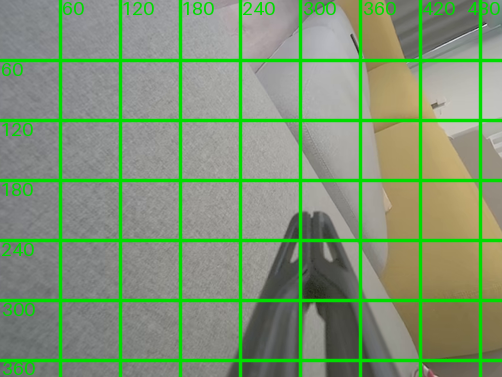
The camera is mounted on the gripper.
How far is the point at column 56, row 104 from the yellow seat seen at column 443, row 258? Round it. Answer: Estimated: 37 inches.
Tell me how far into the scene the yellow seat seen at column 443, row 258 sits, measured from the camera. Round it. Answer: Somewhere near 32 inches.
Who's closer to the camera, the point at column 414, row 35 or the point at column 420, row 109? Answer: Looks like the point at column 420, row 109.
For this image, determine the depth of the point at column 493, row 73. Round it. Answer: Close to 81 inches.
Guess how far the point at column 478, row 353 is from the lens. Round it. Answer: 32 inches or so.
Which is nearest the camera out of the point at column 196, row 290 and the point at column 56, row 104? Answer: That's the point at column 56, row 104.
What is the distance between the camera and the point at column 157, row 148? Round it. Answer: About 8 inches.
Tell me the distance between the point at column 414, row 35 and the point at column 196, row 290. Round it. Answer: Around 152 inches, point to point.
